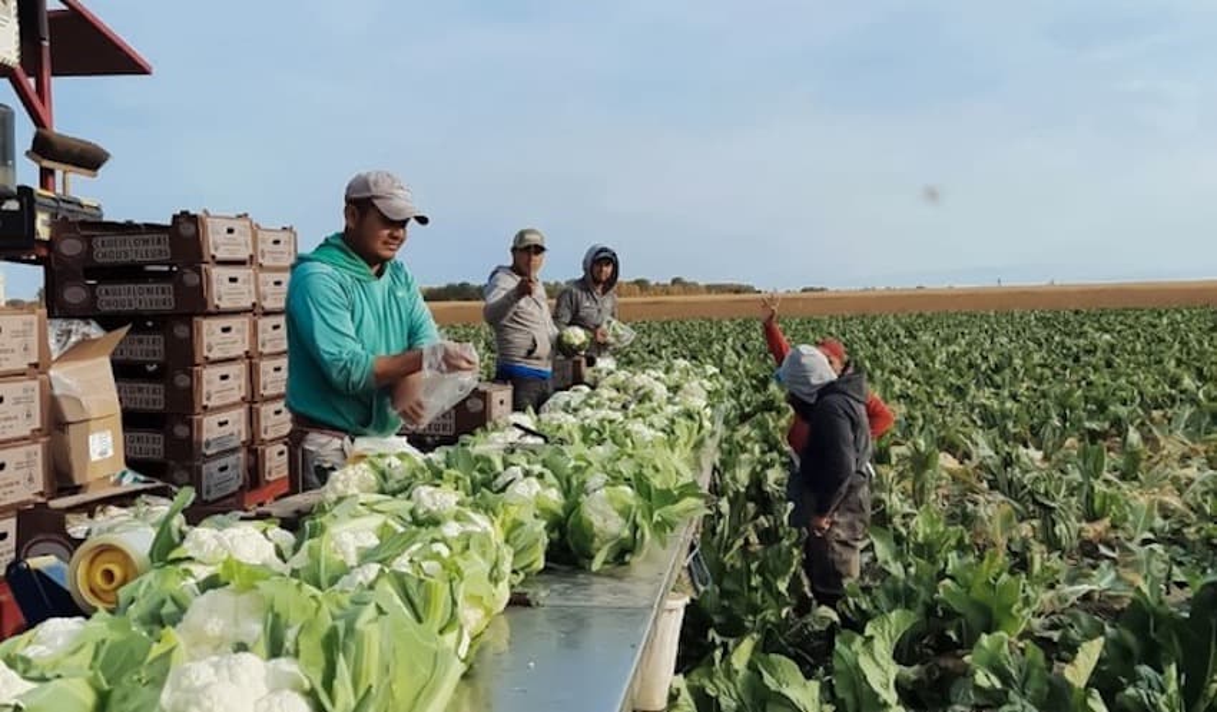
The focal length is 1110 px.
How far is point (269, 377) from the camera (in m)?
7.555
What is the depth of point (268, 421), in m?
7.590
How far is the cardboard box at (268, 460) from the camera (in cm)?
755.1
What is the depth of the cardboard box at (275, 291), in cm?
763.3
